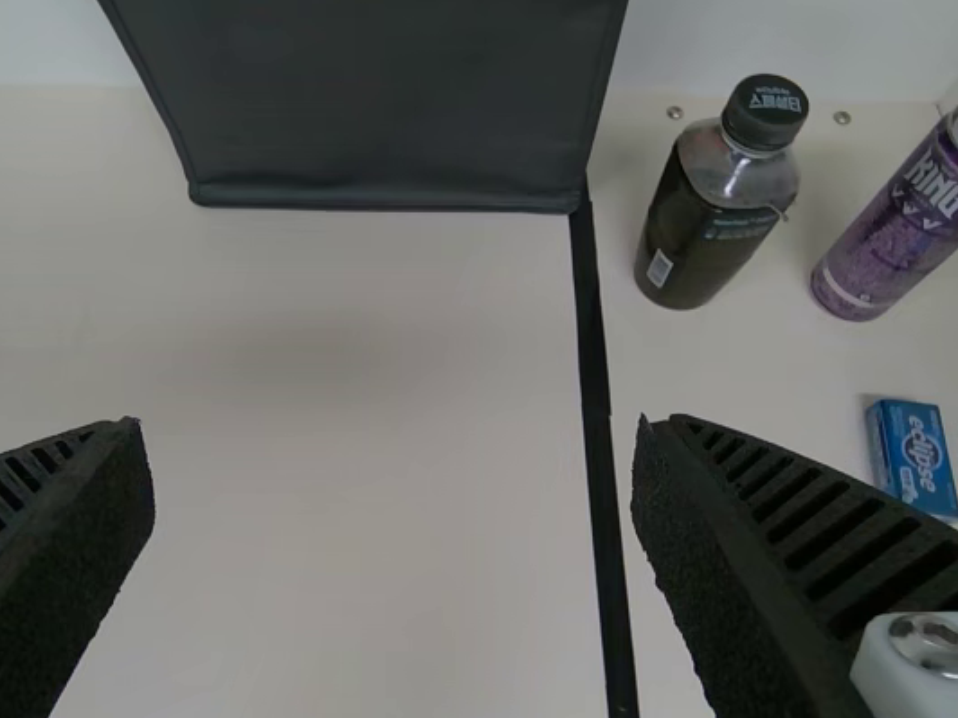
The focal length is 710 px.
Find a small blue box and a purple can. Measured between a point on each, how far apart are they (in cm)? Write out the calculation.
Small blue box: at (913, 457), depth ≈ 44.2 cm
Purple can: at (921, 211), depth ≈ 40.7 cm
Difference in the image plane ≈ 14.8 cm
Depth difference = 44.2 − 40.7 = 3.5 cm
Distance = √(difference in the image plane² + depth difference²) = √(14.8² + 3.5²) = 15.2 cm
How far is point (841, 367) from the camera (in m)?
0.491
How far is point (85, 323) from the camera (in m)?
0.497
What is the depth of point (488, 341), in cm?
49.6
